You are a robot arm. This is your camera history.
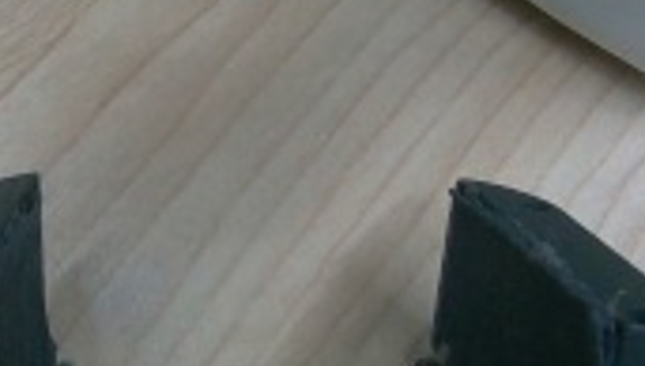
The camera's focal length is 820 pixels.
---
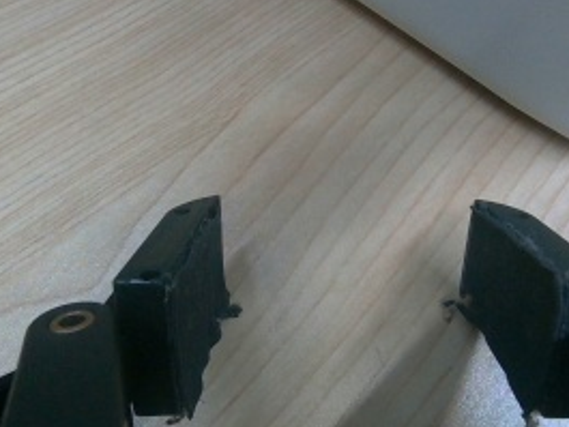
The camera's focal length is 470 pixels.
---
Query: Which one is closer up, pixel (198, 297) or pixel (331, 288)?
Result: Pretty sure it's pixel (198, 297).
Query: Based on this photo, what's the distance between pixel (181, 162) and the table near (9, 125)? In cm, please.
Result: Somewhere around 5.0 centimetres.
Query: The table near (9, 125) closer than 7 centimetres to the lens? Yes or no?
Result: no
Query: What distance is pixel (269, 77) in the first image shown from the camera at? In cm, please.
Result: 12.7 centimetres or so.
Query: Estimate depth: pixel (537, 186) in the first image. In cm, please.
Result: It's about 12.6 centimetres away.
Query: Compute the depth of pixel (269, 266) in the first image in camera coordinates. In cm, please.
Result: It's about 11.2 centimetres away.
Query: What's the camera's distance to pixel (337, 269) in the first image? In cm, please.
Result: The depth is 11.4 centimetres.
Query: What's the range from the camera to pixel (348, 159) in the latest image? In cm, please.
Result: About 12.2 centimetres from the camera.
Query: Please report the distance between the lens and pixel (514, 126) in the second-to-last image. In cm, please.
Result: 13.1 centimetres from the camera.
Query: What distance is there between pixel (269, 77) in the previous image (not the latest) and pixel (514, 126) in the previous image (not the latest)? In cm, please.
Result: Around 3.7 centimetres, point to point.
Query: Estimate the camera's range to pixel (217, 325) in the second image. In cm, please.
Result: 9.2 centimetres, roughly.
